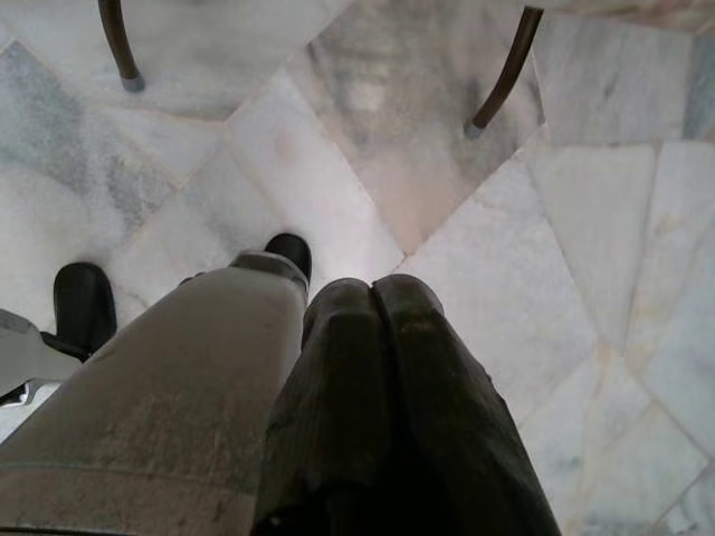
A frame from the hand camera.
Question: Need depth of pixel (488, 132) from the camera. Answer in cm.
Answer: Close to 63.8cm.

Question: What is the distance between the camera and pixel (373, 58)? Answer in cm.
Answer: It's roughly 60.7cm from the lens.

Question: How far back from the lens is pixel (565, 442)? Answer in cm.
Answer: The depth is 72.1cm.

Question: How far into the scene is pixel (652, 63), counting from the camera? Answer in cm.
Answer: Around 65.9cm.

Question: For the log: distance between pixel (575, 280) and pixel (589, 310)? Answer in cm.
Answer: Roughly 5.5cm in a straight line.

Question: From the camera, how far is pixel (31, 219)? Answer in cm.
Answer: Roughly 57.7cm.

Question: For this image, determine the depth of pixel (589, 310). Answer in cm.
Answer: Pixel (589, 310) sits about 69.6cm away.

